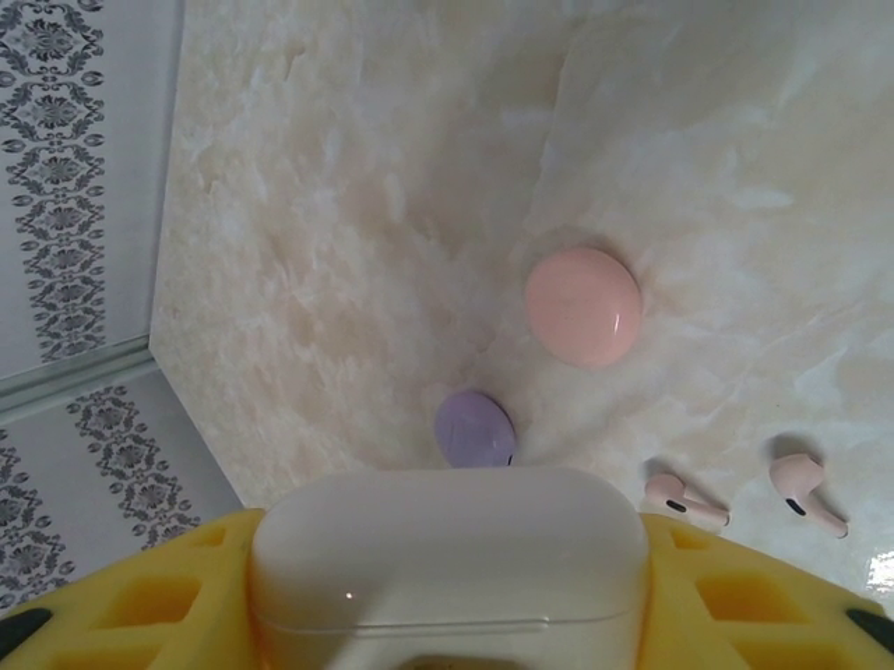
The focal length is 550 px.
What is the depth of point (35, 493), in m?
0.626
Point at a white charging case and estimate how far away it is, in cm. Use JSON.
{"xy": [500, 568], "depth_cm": 6.6}
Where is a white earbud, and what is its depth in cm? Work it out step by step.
Pixel: (796, 475)
Edge pixels: (788, 457), (824, 528)
Apparent span = sqrt((824 - 788)**2 + (528 - 457)**2) = 80 px
True span ~ 2.8 cm
Depth = focal length * true span / apparent span = 550 * 2.8 / 80 = 19.2 cm
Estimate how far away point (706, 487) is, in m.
0.222
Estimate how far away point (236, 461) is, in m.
0.616
